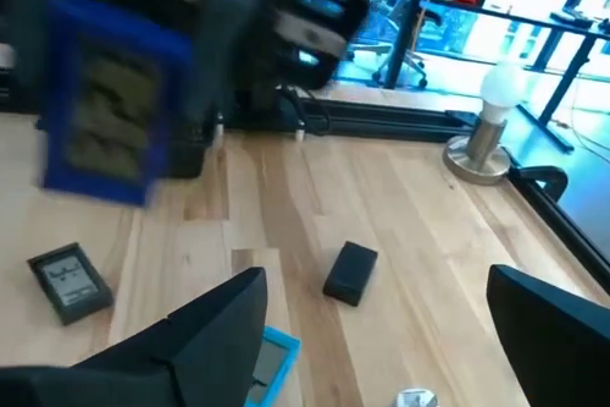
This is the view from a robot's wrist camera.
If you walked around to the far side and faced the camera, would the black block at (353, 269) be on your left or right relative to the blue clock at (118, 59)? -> Left
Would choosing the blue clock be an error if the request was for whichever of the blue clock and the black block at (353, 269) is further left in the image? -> No
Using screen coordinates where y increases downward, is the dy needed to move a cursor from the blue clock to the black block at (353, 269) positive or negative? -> Positive
